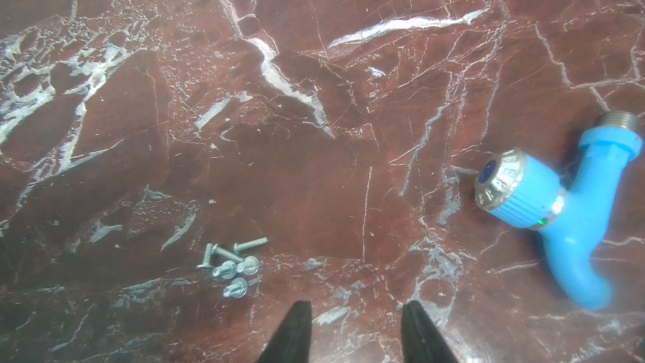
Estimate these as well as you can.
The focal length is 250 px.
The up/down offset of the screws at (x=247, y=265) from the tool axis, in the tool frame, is 0.044 m down.
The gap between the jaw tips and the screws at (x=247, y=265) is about 0.107 m.
